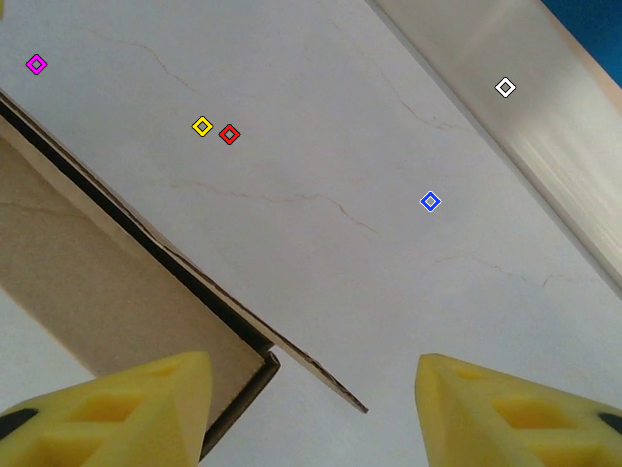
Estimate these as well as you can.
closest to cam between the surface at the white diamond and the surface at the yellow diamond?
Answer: the surface at the yellow diamond
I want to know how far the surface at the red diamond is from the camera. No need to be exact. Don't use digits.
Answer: thirty-eight centimetres
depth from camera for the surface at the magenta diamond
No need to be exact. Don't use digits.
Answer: thirty-five centimetres
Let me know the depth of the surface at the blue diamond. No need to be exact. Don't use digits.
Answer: forty-three centimetres
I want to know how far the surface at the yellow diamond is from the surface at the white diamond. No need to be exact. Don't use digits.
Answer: thirty-six centimetres
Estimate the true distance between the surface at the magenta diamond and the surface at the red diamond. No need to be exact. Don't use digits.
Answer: eighteen centimetres
